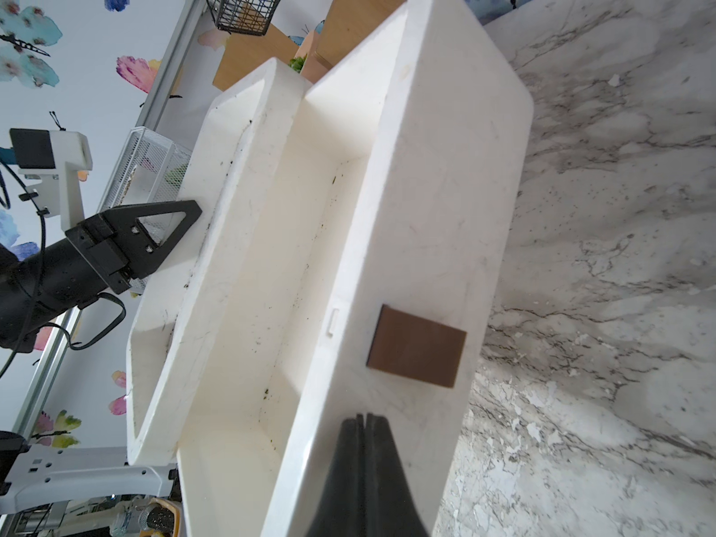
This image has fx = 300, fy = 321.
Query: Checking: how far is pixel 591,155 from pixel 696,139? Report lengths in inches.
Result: 2.6 inches.
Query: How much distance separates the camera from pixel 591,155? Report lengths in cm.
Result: 27.3 centimetres.
